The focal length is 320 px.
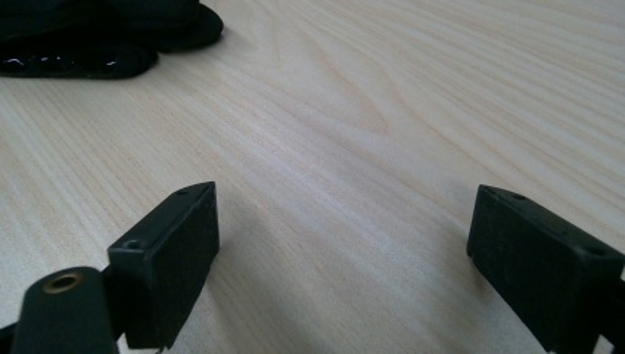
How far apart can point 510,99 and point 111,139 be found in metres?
0.162

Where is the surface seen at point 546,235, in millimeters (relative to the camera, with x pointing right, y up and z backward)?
(48, -12, -65)

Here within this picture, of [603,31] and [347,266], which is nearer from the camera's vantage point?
[347,266]

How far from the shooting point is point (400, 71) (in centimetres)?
14.0

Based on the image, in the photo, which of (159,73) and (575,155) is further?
(159,73)

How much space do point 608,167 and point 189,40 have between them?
175 millimetres

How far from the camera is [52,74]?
0.444ft

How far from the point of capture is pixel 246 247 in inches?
4.06

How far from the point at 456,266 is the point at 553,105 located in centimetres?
8.5

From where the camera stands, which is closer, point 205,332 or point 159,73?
point 205,332

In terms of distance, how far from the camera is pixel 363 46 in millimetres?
148

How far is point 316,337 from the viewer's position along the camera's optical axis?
0.090 meters

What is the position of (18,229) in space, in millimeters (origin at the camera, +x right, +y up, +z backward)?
(-98, -18, -106)

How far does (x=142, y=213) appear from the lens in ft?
0.354

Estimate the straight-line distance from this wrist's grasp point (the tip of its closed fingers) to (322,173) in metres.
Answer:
0.010

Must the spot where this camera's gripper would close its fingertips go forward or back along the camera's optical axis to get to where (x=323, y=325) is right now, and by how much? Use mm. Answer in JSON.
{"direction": "back", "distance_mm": 20}

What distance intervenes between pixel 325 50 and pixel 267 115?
0.044 metres

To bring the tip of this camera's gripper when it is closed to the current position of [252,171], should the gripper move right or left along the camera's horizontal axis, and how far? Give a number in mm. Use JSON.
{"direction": "left", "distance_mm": 30}

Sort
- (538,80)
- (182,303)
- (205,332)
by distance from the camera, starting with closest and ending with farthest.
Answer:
(182,303)
(205,332)
(538,80)

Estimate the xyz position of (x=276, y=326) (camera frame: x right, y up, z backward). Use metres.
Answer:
(-0.010, -0.043, -0.092)

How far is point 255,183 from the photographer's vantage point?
4.48 inches

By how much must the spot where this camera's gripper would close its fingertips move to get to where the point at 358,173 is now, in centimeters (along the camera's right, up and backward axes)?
(0.8, 0.8, -0.3)

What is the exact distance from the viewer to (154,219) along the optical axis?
0.067 m

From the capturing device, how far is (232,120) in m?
0.127

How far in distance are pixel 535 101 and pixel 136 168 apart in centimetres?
16.1

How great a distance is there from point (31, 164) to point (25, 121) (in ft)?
0.075

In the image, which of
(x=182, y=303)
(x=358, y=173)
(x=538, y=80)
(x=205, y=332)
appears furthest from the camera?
(x=538, y=80)
